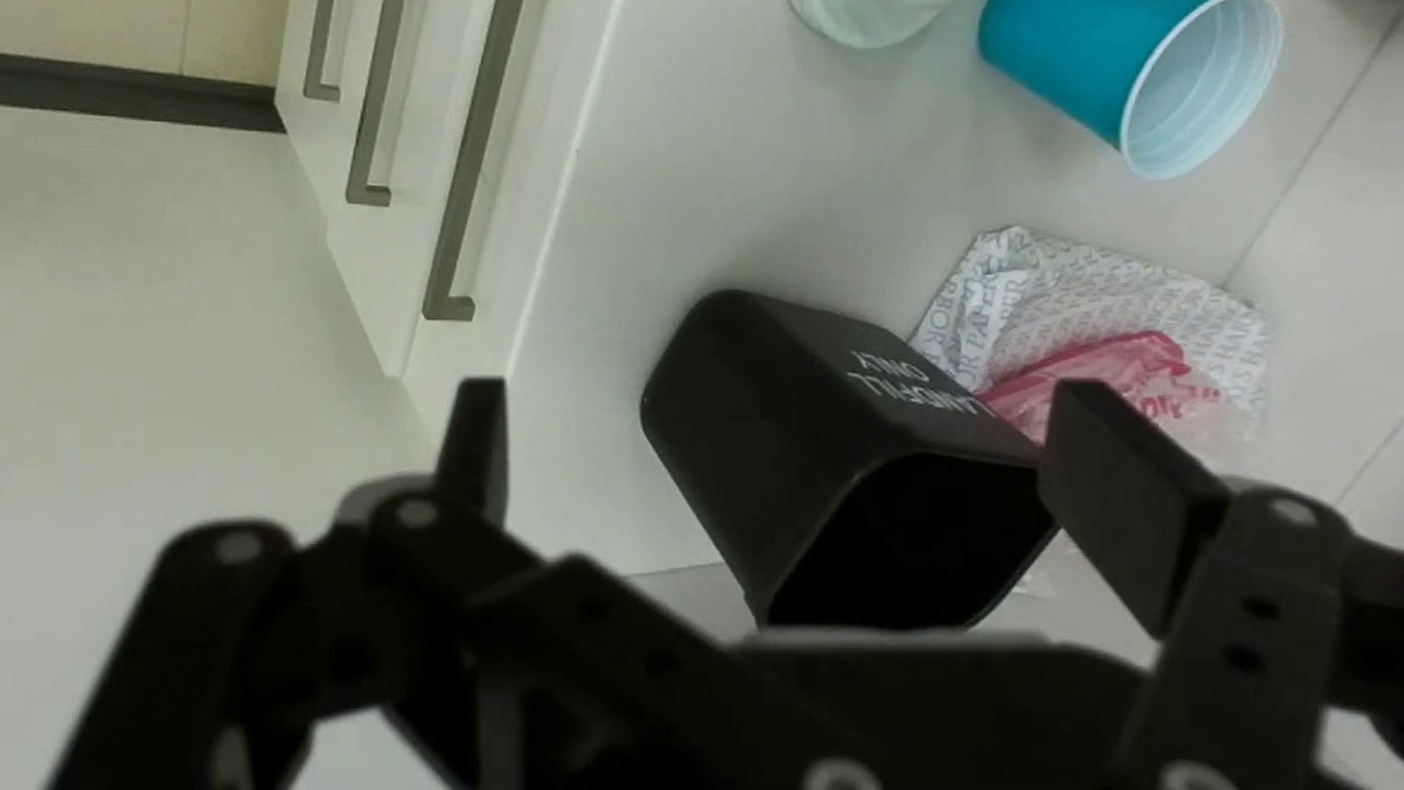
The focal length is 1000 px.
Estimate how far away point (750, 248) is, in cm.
57.5
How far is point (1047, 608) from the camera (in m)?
0.885
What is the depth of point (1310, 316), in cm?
77.7
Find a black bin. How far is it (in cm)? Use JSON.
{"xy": [797, 411], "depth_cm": 48.2}
